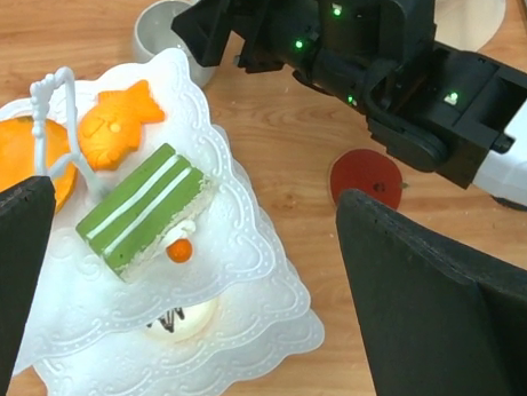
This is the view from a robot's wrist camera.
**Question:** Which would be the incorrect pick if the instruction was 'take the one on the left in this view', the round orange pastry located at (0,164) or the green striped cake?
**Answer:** the green striped cake

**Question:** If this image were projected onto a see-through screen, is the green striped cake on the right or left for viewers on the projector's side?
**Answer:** left

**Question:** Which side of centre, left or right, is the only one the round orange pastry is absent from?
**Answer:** right

